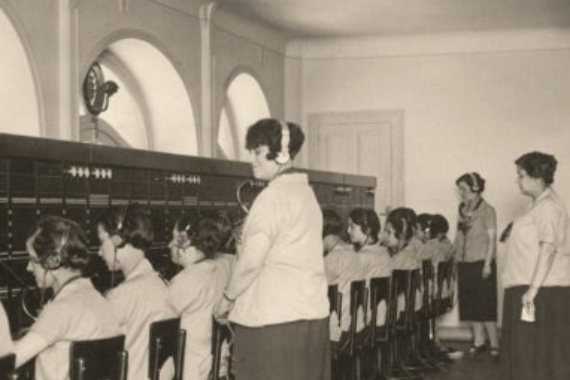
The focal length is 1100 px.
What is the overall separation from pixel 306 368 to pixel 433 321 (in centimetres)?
584

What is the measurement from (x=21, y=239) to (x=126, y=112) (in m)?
4.15

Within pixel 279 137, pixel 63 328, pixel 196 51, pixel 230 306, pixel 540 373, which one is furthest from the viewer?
pixel 196 51

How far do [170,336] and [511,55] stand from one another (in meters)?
7.85

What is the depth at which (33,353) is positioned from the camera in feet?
11.3

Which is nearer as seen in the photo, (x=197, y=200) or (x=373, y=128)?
(x=197, y=200)

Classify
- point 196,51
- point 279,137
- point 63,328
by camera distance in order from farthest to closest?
point 196,51, point 279,137, point 63,328

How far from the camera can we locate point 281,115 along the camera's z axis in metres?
11.2

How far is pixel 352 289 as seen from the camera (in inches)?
258

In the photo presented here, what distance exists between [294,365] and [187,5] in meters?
5.23

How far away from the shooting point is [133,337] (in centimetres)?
413

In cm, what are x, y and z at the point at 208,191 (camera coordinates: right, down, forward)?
(-51, 1, 731)

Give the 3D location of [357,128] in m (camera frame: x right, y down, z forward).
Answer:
(0.75, -0.63, 11.60)

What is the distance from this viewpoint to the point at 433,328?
9.84 m

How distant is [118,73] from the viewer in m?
8.74

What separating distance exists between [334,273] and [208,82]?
2.87 meters

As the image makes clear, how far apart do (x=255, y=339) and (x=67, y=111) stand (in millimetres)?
2962

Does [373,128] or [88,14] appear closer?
[88,14]

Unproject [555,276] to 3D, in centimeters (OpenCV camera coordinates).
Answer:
(143, 46, 589)

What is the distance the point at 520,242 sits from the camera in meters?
5.94

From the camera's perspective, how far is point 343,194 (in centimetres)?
1021

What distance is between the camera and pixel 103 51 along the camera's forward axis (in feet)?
26.0

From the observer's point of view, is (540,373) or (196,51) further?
(196,51)
